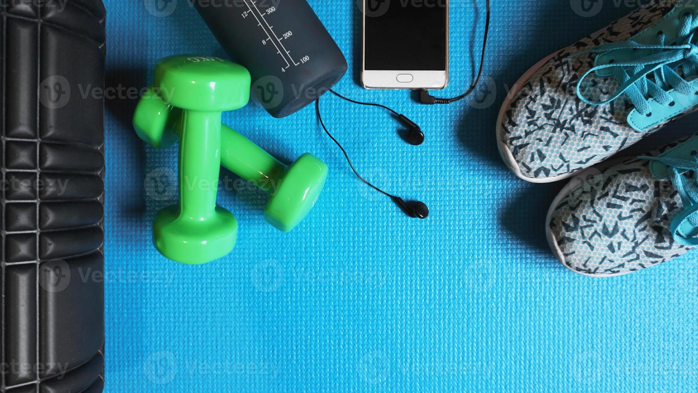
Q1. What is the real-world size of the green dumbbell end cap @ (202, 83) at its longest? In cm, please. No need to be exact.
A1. Approximately 8 cm

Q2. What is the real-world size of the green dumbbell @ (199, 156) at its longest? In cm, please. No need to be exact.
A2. Approximately 17 cm

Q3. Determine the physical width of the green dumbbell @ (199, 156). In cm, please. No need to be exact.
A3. Approximately 7 cm

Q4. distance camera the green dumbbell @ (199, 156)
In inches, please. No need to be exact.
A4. Approximately 19 in

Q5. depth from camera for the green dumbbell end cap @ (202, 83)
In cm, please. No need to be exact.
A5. Approximately 45 cm

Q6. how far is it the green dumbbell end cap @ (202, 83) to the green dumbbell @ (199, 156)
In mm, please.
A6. Approximately 62 mm

